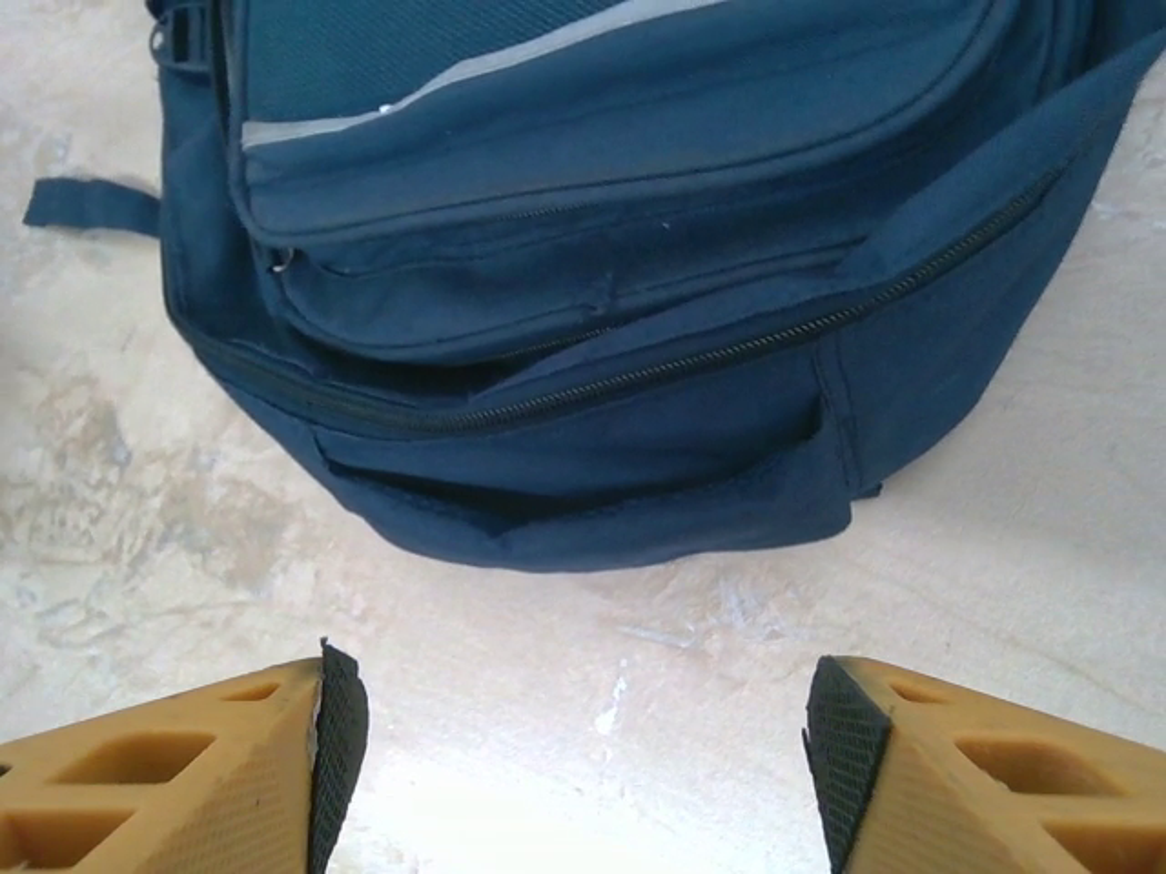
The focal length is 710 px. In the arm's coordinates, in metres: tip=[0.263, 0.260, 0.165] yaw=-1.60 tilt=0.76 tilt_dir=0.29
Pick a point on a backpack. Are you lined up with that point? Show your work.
Backpack: pixel (536, 319)
Where the gripper would land if it went straight down: (727, 654)
Error right in the picture ~ -0.040 m
Error up in the picture ~ 0.093 m
Picture right, in the arm's axes = (cos(yaw), sin(yaw)) = (cos(-1.60), sin(-1.60)) = (-0.029, -1.000)
Picture up, in the arm's axes = (-sin(yaw), cos(yaw)) = (1.000, -0.029)
Move = error right * picture right + error up * picture up = -0.040 * (-0.029, -1.000) + 0.093 * (1.000, -0.029) = (0.094, 0.037) m
New position = tip + move = (0.263, 0.260) + (0.094, 0.037) = (0.357, 0.297) m
Distance to move = sqrt(0.094**2 + 0.037**2) = 0.101 m
Lined up (within 0.02 m)? 0.101 >= 0.02, so no
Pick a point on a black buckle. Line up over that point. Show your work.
Black buckle: pixel (188, 50)
Where the gripper would land if it went straight down: (727, 654)
Error right in the picture ~ -0.205 m
Error up in the picture ~ 0.247 m
Picture right, in the arm's axes = (cos(yaw), sin(yaw)) = (cos(-1.60), sin(-1.60)) = (-0.029, -1.000)
Picture up, in the arm's axes = (-sin(yaw), cos(yaw)) = (1.000, -0.029)
Move = error right * picture right + error up * picture up = -0.205 * (-0.029, -1.000) + 0.247 * (1.000, -0.029) = (0.253, 0.198) m
New position = tip + move = (0.263, 0.260) + (0.253, 0.198) = (0.516, 0.458) m
Distance to move = sqrt(0.253**2 + 0.198**2) = 0.321 m
Lined up before moving (within 0.02 m)? 0.321 >= 0.02, so no
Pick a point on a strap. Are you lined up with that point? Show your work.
Strap: pixel (82, 204)
Where the gripper would land if it went straight down: (727, 654)
Error right in the picture ~ -0.312 m
Error up in the picture ~ 0.219 m
Picture right, in the arm's axes = (cos(yaw), sin(yaw)) = (cos(-1.60), sin(-1.60)) = (-0.029, -1.000)
Picture up, in the arm's axes = (-sin(yaw), cos(yaw)) = (1.000, -0.029)
Move = error right * picture right + error up * picture up = -0.312 * (-0.029, -1.000) + 0.219 * (1.000, -0.029) = (0.228, 0.306) m
New position = tip + move = (0.263, 0.260) + (0.228, 0.306) = (0.491, 0.566) m
Distance to move = sqrt(0.228**2 + 0.306**2) = 0.382 m
Lined up (within 0.02 m)? 0.382 >= 0.02, so no
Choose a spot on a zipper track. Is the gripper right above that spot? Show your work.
Zipper track: pixel (297, 390)
Where the gripper would land if it went straight down: (727, 654)
Error right in the picture ~ -0.118 m
Error up in the picture ~ 0.081 m
Picture right, in the arm's axes = (cos(yaw), sin(yaw)) = (cos(-1.60), sin(-1.60)) = (-0.029, -1.000)
Picture up, in the arm's axes = (-sin(yaw), cos(yaw)) = (1.000, -0.029)
Move = error right * picture right + error up * picture up = -0.118 * (-0.029, -1.000) + 0.081 * (1.000, -0.029) = (0.084, 0.116) m
New position = tip + move = (0.263, 0.260) + (0.084, 0.116) = (0.347, 0.376) m
Distance to move = sqrt(0.084**2 + 0.116**2) = 0.143 m
Lined up (within 0.02 m)? 0.143 >= 0.02, so no
